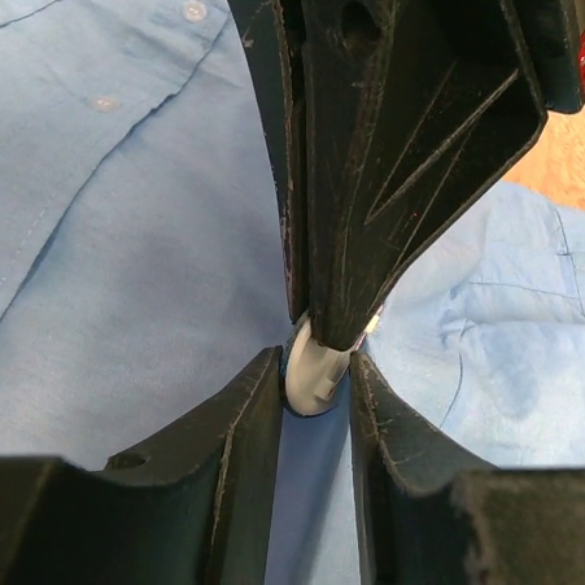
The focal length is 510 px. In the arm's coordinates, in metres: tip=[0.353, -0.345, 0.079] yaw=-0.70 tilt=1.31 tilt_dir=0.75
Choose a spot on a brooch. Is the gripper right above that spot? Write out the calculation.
Brooch: pixel (308, 385)
Spot straight below the gripper: (316, 361)
Offset right in the picture ≈ -0.004 m
Offset up in the picture ≈ -0.009 m
Picture right, in the arm's axes = (cos(yaw), sin(yaw)) = (cos(-0.70), sin(-0.70)) = (0.765, -0.644)
Picture up, in the arm's axes = (-sin(yaw), cos(yaw)) = (0.644, 0.765)
Move = offset right · picture right + offset up · picture up = -0.004 · (0.765, -0.644) + (-0.009) · (0.644, 0.765) = (-0.009, -0.004) m
Target = tip + move = (0.353, -0.345) + (-0.009, -0.004) = (0.344, -0.349) m
Length of the move = √((-0.009)² + (-0.004)²) = 0.010 m
Lined up (within 0.02 m)? 0.010 < 0.02, so yes
